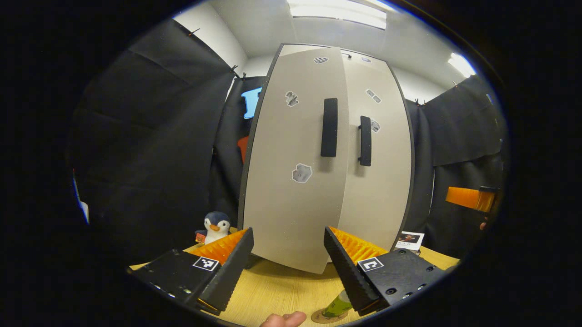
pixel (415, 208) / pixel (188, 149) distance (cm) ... 141.1
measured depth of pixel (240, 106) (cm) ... 88.9
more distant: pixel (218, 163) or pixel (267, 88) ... pixel (218, 163)
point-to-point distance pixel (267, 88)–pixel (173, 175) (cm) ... 62.1
